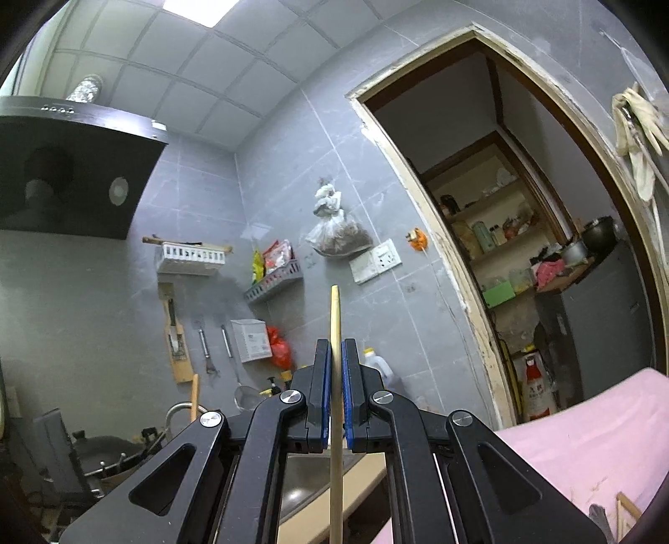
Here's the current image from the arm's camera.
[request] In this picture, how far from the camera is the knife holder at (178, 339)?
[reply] 0.716 m
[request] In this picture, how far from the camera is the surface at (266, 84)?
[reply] 1.029 m
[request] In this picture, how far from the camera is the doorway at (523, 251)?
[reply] 1.544 m
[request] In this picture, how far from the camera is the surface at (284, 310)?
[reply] 1.058 m
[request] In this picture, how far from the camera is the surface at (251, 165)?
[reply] 1.263 m
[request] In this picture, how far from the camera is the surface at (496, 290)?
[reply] 1.549 m
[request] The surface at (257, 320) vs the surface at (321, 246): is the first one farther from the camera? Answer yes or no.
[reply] yes
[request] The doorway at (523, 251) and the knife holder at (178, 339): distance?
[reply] 2.153 m
